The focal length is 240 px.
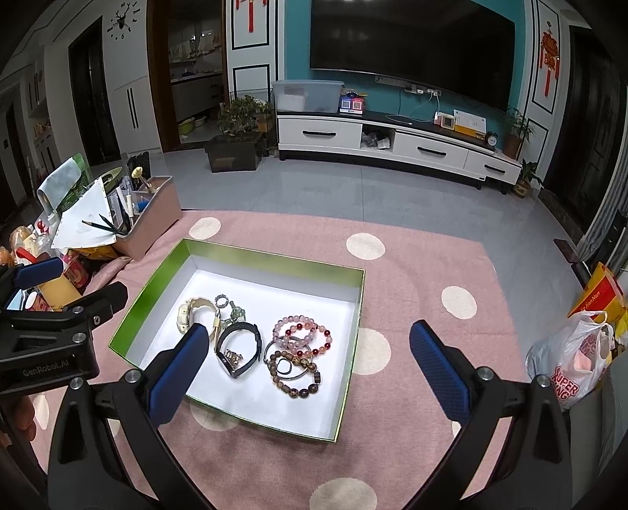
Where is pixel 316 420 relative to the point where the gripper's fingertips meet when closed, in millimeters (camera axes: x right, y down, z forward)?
(6, 151, 98)

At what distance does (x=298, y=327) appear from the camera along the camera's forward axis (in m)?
0.312

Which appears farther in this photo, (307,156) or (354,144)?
(307,156)

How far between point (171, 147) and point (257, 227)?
100.08 inches

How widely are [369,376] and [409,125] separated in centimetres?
169.2

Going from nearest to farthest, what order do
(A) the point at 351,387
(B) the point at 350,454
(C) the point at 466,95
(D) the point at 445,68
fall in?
(B) the point at 350,454, (A) the point at 351,387, (D) the point at 445,68, (C) the point at 466,95

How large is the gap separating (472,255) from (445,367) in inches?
17.77

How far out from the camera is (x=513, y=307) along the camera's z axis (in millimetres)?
845

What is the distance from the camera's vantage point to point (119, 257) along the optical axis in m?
0.383

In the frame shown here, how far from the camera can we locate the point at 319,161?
1771 millimetres

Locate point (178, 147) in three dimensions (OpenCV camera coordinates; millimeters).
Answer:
(-1473, -1191, 2208)

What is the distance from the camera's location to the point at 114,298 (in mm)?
110

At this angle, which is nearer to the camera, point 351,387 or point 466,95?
point 351,387

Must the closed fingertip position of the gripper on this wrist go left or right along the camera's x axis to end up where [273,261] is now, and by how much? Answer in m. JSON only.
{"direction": "left", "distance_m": 0.051}

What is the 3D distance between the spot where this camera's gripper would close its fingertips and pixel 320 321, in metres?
0.203

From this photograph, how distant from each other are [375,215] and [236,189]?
87.3 centimetres

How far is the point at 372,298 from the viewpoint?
0.354 m

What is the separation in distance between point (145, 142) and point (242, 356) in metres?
2.893

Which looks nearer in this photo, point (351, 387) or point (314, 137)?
point (351, 387)

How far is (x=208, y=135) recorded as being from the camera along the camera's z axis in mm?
2451

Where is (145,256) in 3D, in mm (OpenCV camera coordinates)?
(-336, 4, 409)

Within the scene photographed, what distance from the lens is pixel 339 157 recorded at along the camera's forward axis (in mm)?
1715

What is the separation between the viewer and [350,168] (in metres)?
1.689

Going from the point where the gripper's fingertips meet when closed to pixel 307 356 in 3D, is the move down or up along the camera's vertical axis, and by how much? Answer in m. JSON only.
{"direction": "down", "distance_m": 0.088}

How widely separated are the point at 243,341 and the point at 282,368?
0.064 m

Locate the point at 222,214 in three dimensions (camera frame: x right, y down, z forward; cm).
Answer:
(-19.4, -9.0, 50.3)

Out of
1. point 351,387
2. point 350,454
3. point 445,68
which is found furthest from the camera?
point 445,68
